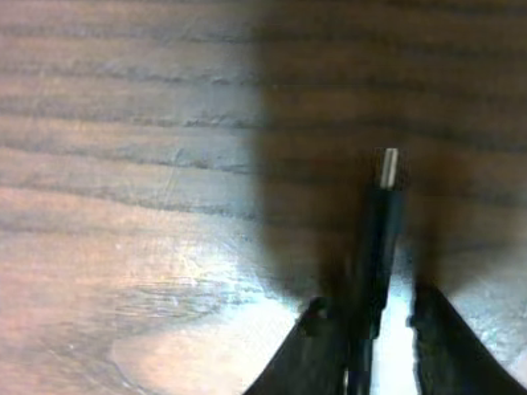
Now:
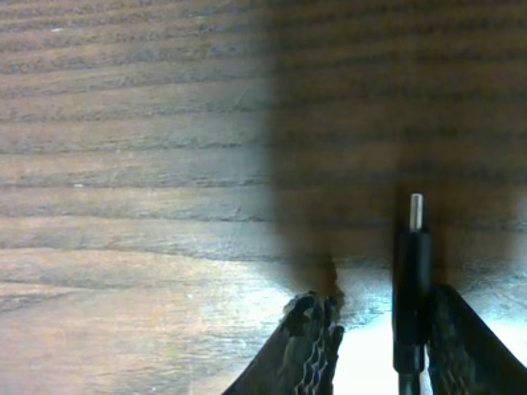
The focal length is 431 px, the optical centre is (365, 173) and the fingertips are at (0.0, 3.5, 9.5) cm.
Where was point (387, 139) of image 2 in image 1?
[348, 89]
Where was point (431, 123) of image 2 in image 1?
[396, 75]
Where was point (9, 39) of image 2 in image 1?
out of view
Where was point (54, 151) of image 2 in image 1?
out of view
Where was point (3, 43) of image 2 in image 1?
out of view
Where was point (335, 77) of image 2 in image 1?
[297, 13]
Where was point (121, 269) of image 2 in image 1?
[39, 211]
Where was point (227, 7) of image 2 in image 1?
out of view
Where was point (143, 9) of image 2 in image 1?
out of view
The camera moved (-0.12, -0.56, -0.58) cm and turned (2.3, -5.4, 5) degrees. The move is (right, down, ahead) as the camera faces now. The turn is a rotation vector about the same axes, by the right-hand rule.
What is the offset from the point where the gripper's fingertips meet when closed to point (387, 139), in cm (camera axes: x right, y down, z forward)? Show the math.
Match in image 1: (348, 89)
Lens distortion: small
With the camera's turn undone = (348, 89) rotated by (-2.3, 5.4, -5) degrees = (382, 107)
Parallax in y = 107 - 139 = -32 px
Pixels from centre = 107 - 173 = -66 px
Depth = (focal length * move down - pixels from centre * move ahead) / parallax = (431 * (-0.56) - (-66) * (-0.58)) / (-32) = (-241.36 - 38.28) / (-32) = -279.64 / (-32) = 8.7 cm
Right of the camera = (x - centre x) * depth / focal length = (387 - 365) * 8.7 / 431 = 0.4 cm
Down from the camera = (y - centre y) * depth / focal length = (139 - 173) * 8.7 / 431 = -0.7 cm
Offset = (right, down, depth) - fingertips = (0.4, -0.7, 8.7) - (0.0, 3.5, 9.5) = (0.4, -4.2, -0.8) cm
Would the fingertips close on that exact spot? no
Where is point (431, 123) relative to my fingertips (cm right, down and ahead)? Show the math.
Match in image 1: (396, 75)
Lens distortion: small
With the camera's turn undone = (396, 75) rotated by (-2.3, 5.4, -5) degrees = (429, 88)
Parallax in y = 88 - 123 = -35 px
Pixels from centre = 88 - 173 = -85 px
Depth = (focal length * move down - pixels from centre * move ahead) / parallax = (431 * (-0.56) - (-85) * (-0.58)) / (-35) = (-241.36 - 49.3) / (-35) = -290.66 / (-35) = 8.3 cm
Right of the camera = (x - centre x) * depth / focal length = (431 - 365) * 8.3 / 431 = 1.3 cm
Down from the camera = (y - centre y) * depth / focal length = (123 - 173) * 8.3 / 431 = -1.0 cm
Offset = (right, down, depth) - fingertips = (1.3, -1.0, 8.3) - (0.0, 3.5, 9.5) = (1.3, -4.5, -1.2) cm
Would the fingertips close on that exact spot? no
